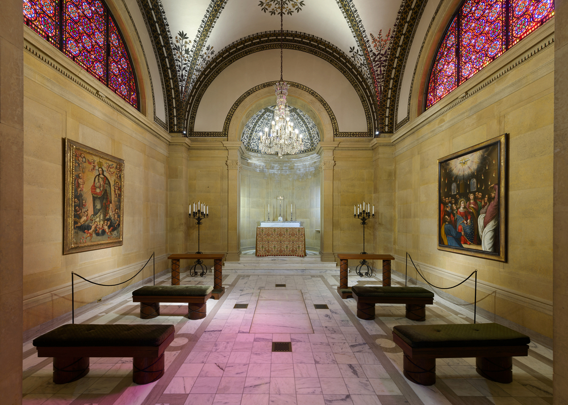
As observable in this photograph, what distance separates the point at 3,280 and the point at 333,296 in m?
5.90

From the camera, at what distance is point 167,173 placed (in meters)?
9.73

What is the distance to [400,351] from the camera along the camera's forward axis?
12.8 feet

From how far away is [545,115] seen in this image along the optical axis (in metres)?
4.04

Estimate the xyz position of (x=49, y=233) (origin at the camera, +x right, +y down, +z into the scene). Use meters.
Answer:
(-4.05, 0.54, 4.58)

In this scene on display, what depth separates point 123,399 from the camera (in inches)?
114

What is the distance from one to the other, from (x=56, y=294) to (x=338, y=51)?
10691mm

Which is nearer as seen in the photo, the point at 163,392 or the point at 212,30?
the point at 163,392

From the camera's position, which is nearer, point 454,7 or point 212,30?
point 454,7

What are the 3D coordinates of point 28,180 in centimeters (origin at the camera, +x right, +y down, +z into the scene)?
(-404, -35, 420)

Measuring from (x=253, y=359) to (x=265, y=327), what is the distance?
1.07m

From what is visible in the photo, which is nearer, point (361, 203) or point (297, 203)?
point (361, 203)

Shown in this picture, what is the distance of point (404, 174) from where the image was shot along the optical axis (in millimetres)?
8703

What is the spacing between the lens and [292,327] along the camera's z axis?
4773 millimetres

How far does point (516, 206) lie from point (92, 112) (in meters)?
8.39

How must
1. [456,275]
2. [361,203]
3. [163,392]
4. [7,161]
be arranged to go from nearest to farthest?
[7,161]
[163,392]
[456,275]
[361,203]

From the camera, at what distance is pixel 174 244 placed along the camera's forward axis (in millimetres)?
9664

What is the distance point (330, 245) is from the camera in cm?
1022

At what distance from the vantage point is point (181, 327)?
4742mm

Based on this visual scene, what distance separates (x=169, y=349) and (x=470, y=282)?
585 centimetres

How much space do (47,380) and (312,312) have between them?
163 inches

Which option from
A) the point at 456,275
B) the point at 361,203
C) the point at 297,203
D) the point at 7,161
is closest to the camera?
the point at 7,161

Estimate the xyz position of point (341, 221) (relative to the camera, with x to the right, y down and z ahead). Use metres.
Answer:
(2.25, 0.74, 10.34)
